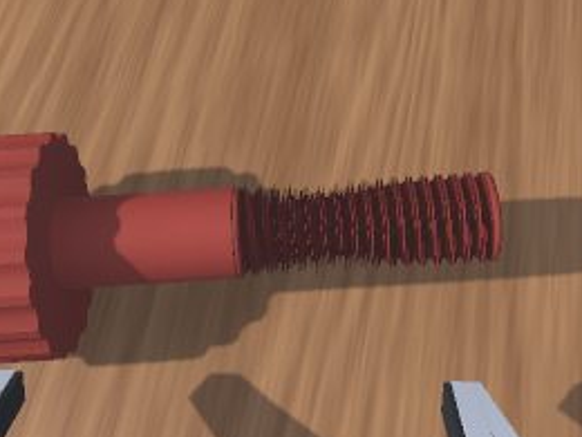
**Question:** what depth is the spot at pixel column 473, row 30 at
A. 34 centimetres B. 18 centimetres
**Answer:** B

**Question:** From the viewpoint of this shot, is the bolt near column 166, row 236 under 6 centimetres away?
A. No B. Yes
**Answer:** A

**Question:** Which is farther away in this picture, the spot at pixel column 30, row 30 or the spot at pixel column 547, row 359?
A. the spot at pixel column 30, row 30 B. the spot at pixel column 547, row 359
**Answer:** A

**Question:** please estimate depth for the spot at pixel column 294, row 326
A. 4 centimetres B. 8 centimetres C. 30 centimetres D. 15 centimetres
**Answer:** D

**Question:** Determine whether the spot at pixel column 529, row 350 is positioned at a distance of less than 30 centimetres from the camera.
A. No B. Yes
**Answer:** B

